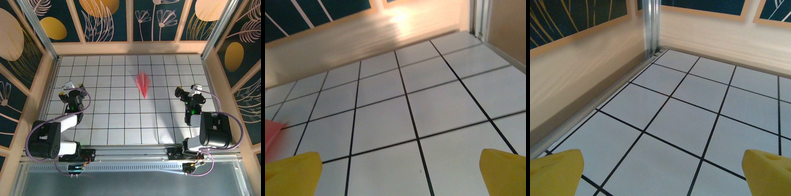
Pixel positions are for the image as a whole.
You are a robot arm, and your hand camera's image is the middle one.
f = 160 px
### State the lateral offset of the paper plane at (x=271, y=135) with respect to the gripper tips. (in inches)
left: 9.0 in

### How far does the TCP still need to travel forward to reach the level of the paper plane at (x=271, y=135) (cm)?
16.3 cm

